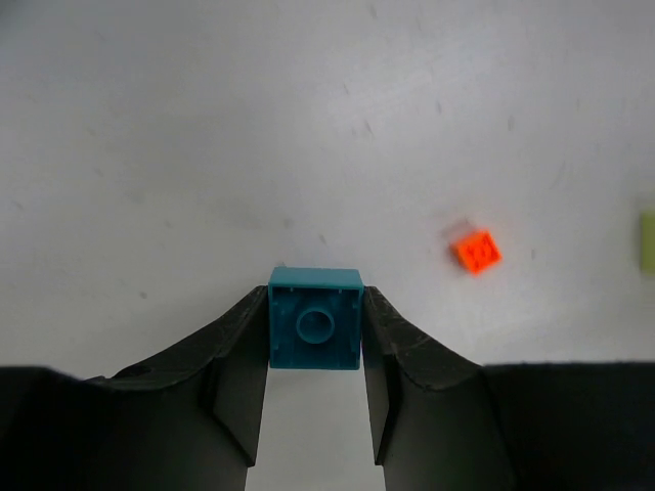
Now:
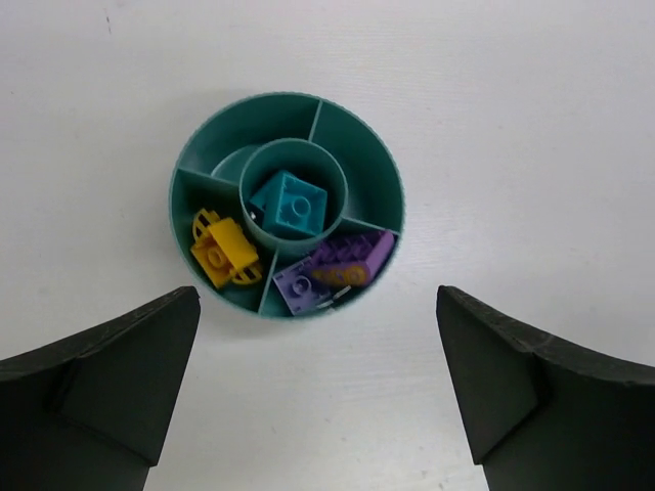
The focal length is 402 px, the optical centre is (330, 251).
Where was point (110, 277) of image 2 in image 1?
out of view
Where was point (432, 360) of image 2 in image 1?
[263, 25]
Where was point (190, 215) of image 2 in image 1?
out of view
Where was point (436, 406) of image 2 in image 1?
[289, 108]
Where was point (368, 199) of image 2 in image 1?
out of view
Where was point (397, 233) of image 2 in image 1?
out of view
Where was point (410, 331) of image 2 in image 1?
out of view
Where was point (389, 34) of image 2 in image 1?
out of view
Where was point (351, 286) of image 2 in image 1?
out of view
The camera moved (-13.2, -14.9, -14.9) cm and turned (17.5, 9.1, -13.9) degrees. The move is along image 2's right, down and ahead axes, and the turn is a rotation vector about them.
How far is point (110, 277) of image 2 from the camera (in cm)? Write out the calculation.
In image 1: out of view, so can't triangulate
Depth by eye ≈ 31.7 cm
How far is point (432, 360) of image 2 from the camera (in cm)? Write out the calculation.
In image 1: (263, 25)
Lens distortion: small
Corrected for the turn = (263, 25) rotated by (-17.5, -9.1, 13.9) degrees = (245, 146)
Shift in y = 146 - 360 = -214 px
Pixels from centre = 146 - 251 = -105 px
Depth = (focal length × move down - pixels from centre × move ahead) / shift = (402 × (-14.9) - (-105) × (-14.9)) / (-214) = (-5989.8 - 1564.5) / (-214) = -7554.3 / (-214) = 35.3 cm
